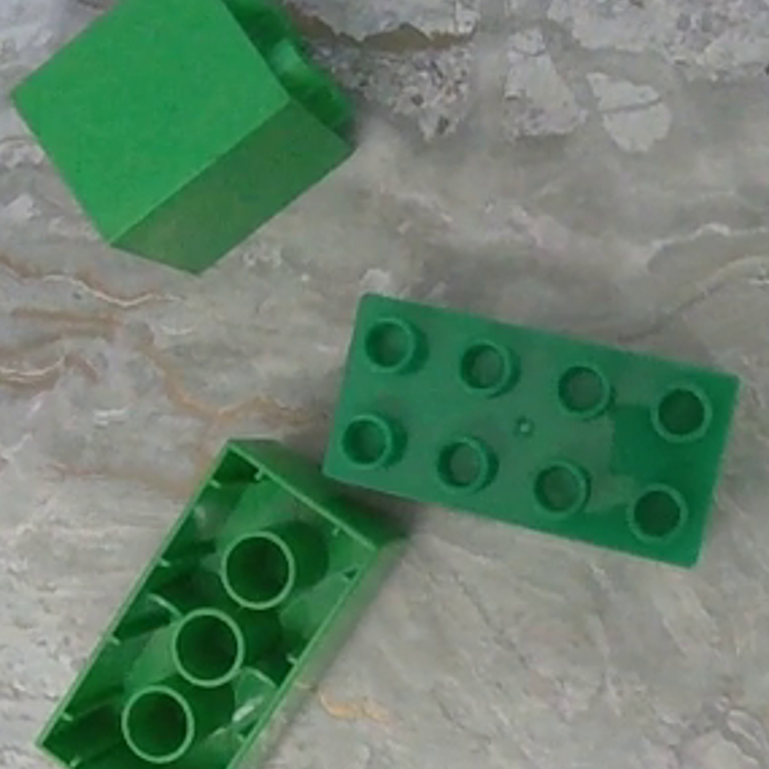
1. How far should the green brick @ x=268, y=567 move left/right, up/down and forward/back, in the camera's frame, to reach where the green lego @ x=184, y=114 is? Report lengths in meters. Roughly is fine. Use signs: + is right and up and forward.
[-0.01, +0.07, -0.02]
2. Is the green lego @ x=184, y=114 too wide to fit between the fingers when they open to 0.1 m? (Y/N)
N
